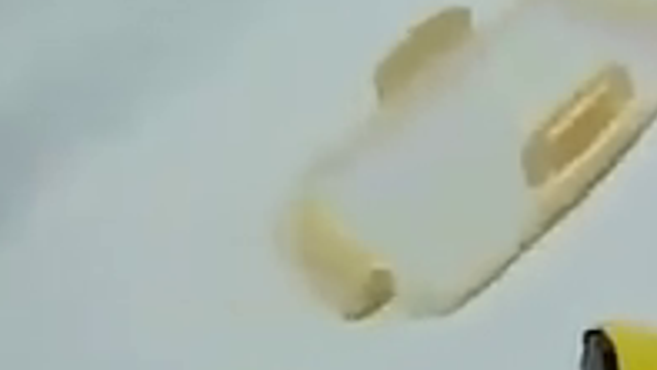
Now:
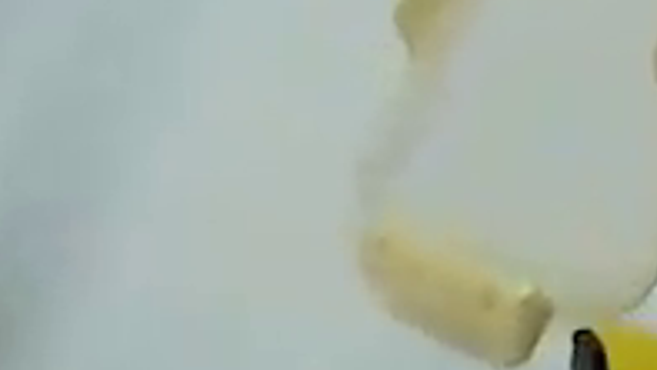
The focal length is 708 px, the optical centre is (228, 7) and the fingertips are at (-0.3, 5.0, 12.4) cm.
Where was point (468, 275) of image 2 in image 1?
[349, 252]
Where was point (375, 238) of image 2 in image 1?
[298, 211]
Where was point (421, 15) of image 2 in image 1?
[398, 75]
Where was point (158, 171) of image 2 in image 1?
[158, 121]
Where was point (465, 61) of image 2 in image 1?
[423, 118]
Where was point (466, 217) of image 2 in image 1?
[365, 217]
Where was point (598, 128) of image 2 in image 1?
[478, 190]
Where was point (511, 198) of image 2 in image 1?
[400, 214]
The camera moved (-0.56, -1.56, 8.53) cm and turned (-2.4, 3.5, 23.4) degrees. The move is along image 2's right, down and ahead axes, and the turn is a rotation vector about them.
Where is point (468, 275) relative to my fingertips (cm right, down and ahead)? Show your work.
Match in image 1: (349, 252)
Lens distortion: too large to triangulate
Depth: about 18.7 cm
Right of the camera: about 7.0 cm
Down from the camera: about 7.8 cm
From the fingertips = (right, down, depth) - fingertips = (7.0, 7.8, 18.7) - (-0.3, 5.0, 12.4) = (7.3, 2.8, 6.3) cm
Would the fingertips close on that exact spot? no
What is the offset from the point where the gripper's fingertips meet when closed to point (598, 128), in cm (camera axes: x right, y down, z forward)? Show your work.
Match in image 1: (478, 190)
Lens distortion: too large to triangulate
Depth: about 18.5 cm
Right of the camera: about 10.9 cm
Down from the camera: about 3.5 cm
From the fingertips = (right, down, depth) - fingertips = (10.9, 3.5, 18.5) - (-0.3, 5.0, 12.4) = (11.2, -1.5, 6.1) cm
Would the fingertips close on that exact spot? no
